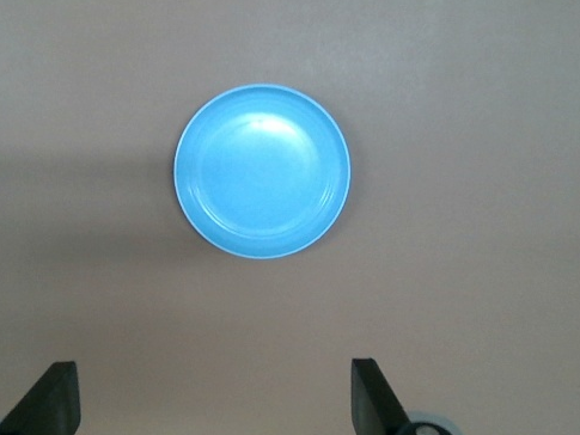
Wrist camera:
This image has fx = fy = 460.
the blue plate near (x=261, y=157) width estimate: 8 in.
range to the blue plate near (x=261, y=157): 21 in.
